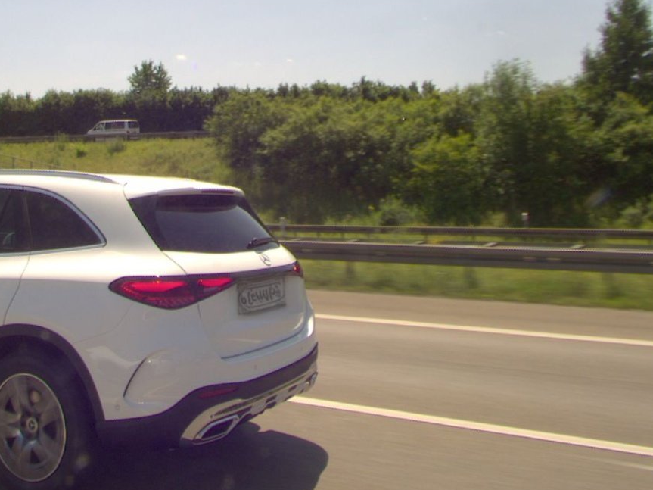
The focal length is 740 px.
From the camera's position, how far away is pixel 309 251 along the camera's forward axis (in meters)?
3.29

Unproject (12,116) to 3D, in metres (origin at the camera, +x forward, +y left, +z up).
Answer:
(73.36, 32.99, 12.92)

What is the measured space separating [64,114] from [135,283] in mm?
73746

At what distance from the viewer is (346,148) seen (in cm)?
3904

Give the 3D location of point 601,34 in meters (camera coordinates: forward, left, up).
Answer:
(36.73, -12.47, 9.42)

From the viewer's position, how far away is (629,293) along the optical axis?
11.8 m

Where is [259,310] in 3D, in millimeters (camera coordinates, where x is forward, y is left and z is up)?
(3115, 288, -262)

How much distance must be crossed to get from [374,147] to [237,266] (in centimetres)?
3599

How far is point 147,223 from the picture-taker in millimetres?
3411

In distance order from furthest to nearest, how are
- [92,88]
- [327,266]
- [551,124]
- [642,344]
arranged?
[92,88]
[551,124]
[642,344]
[327,266]

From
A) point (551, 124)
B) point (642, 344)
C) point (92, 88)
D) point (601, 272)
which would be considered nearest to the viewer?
point (642, 344)

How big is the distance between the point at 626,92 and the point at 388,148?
12485 millimetres

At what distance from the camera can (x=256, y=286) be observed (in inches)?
125

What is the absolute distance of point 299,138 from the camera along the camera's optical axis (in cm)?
3906

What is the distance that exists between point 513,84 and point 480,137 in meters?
3.35

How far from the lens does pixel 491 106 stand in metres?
33.6

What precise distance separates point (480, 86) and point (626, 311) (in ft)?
92.4

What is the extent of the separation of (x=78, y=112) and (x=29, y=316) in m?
73.4

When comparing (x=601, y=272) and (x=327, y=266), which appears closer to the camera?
(x=327, y=266)

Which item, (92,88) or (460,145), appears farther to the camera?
(92,88)

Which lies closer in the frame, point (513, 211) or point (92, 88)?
point (513, 211)

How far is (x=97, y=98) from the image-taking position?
70.3 meters

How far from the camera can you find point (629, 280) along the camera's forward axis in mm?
12455
